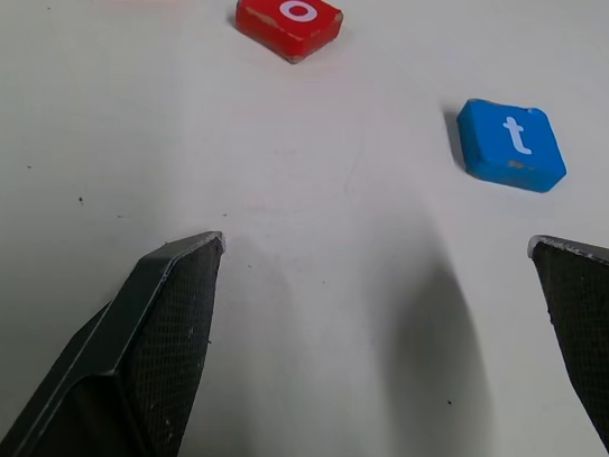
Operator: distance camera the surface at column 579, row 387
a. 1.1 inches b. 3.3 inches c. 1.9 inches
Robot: b. 3.3 inches
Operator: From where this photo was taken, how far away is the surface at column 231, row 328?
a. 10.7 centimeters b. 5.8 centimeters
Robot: a. 10.7 centimeters
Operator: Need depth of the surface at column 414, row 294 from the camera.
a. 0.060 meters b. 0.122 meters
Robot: b. 0.122 meters
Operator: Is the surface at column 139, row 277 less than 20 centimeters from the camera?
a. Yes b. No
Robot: a. Yes
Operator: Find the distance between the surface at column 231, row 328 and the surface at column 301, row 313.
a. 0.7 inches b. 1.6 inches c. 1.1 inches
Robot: a. 0.7 inches
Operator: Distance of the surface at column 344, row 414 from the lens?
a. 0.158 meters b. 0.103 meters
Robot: b. 0.103 meters
